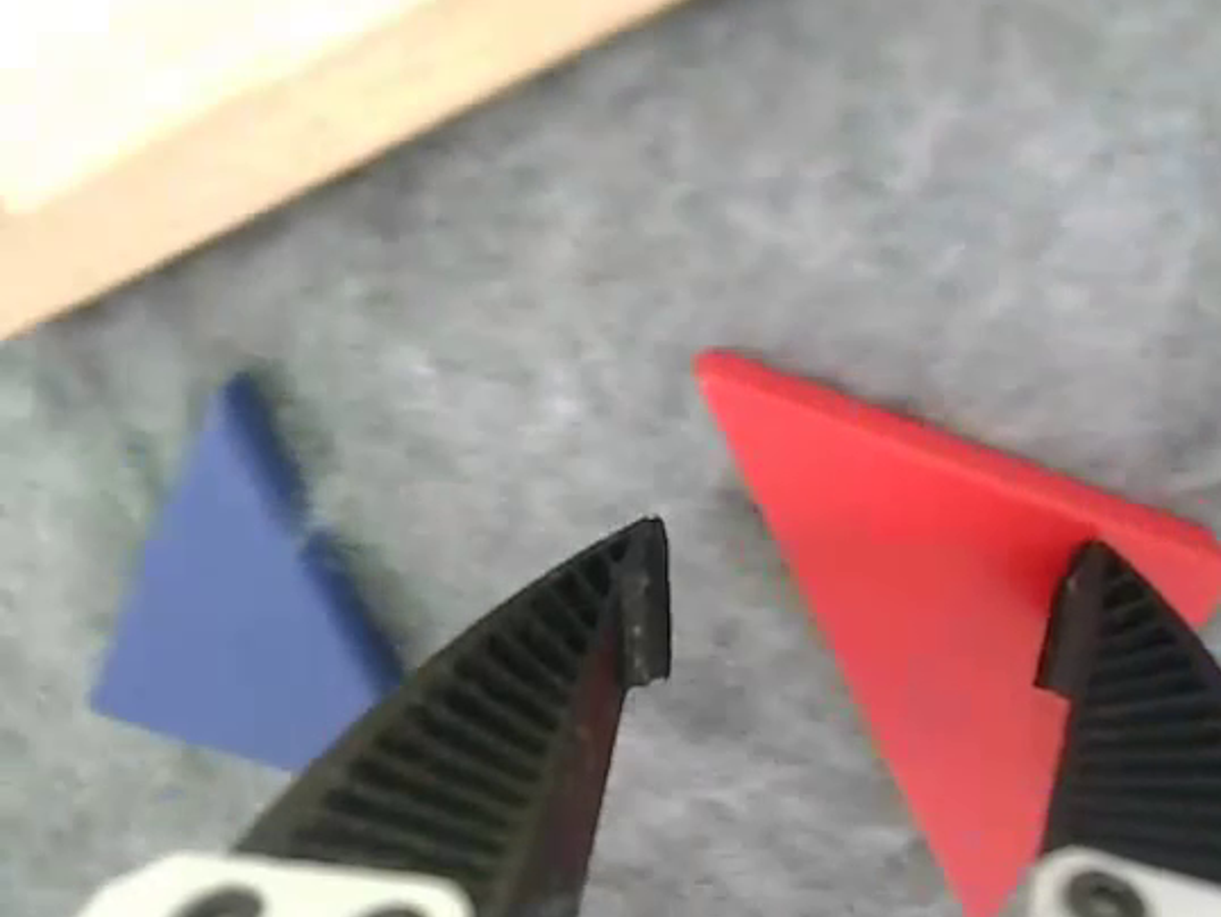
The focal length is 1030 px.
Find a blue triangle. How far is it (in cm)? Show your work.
Pixel: (223, 595)
Edge pixels: (149, 535), (373, 610)
Apparent size = √((373 - 149)² + (610 - 535)²) = 236 px
Physical size ≈ 3.0 cm
Distance = focal length × physical size / apparent size = 1030 × 3.0 / 236 = 13.1 cm
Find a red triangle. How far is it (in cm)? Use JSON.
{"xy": [954, 611], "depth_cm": 13.3}
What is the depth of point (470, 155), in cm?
11.6
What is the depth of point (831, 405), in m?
0.123
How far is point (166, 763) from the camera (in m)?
0.158
